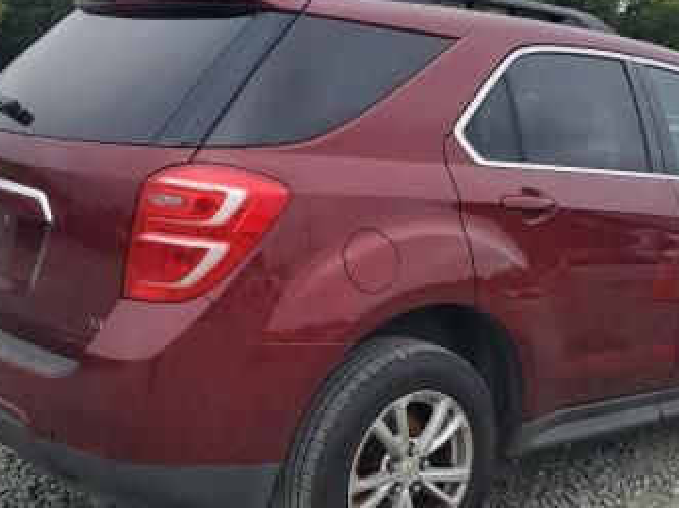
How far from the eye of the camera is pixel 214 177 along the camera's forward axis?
2527 mm

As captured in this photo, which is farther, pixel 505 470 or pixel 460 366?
pixel 505 470

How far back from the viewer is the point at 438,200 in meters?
2.86

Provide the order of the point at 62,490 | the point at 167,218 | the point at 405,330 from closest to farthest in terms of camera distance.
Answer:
1. the point at 167,218
2. the point at 405,330
3. the point at 62,490

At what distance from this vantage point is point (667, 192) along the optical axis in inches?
139

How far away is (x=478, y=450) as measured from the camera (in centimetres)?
300

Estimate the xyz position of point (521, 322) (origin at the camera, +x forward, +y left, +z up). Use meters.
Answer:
(3.07, -0.57, -0.21)

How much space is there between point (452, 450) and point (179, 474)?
0.86 m

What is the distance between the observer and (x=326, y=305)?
262 cm

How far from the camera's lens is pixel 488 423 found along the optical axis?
3.02 meters

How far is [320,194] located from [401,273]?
33 cm

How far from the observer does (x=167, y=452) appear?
255 centimetres

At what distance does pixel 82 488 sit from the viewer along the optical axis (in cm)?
266

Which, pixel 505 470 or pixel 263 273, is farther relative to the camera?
pixel 505 470

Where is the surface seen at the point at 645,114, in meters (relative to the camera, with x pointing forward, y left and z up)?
(3.61, -1.13, 0.52)

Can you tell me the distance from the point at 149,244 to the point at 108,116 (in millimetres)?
466

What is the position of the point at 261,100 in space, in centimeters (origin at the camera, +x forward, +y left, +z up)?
(268, 21, 41)

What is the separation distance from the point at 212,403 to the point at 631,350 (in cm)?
162

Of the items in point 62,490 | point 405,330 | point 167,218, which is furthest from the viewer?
point 62,490

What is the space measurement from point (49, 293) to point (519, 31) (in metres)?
1.72

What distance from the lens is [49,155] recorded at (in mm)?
2790

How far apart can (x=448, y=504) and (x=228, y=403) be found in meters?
0.84
